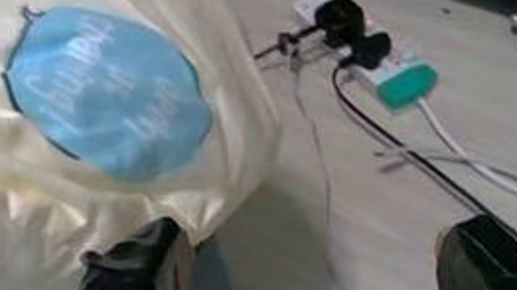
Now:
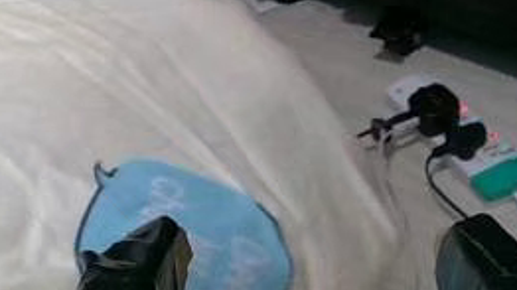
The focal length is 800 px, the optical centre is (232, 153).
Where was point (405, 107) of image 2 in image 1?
[312, 21]
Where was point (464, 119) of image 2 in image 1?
[369, 30]
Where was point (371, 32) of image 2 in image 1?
out of view
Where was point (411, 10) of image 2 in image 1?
out of view
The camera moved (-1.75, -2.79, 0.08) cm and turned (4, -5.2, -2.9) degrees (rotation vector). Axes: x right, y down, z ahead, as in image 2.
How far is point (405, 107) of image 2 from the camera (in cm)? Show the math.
Same point in image 1: (312, 21)
Lens distortion: small
Corrected for the turn = (312, 21) rotated by (-4, 5.2, 2.9) degrees = (390, 82)
Parallax in y = 82 − 107 = -25 px
Pixels from centre = 82 − 153 = -71 px
Depth = (focal length × move down − pixels from centre × move ahead) ÷ parallax = (800 × (-2.79) − (-71) × 0.08) ÷ (-25) = (-2232 − (-5.68)) ÷ (-25) = -2226.32 ÷ (-25) = 89.1 cm
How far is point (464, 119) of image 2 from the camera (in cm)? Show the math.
Same point in image 1: (369, 30)
Lens distortion: small
Corrected for the turn = (369, 30) rotated by (-4, 5.2, 2.9) degrees = (448, 94)
Parallax in y = 94 − 119 = -25 px
Pixels from centre = 94 − 153 = -59 px
Depth = (focal length × move down − pixels from centre × move ahead) ÷ parallax = (800 × (-2.79) − (-59) × 0.08) ÷ (-25) = (-2232 − (-4.72)) ÷ (-25) = -2227.28 ÷ (-25) = 89.1 cm
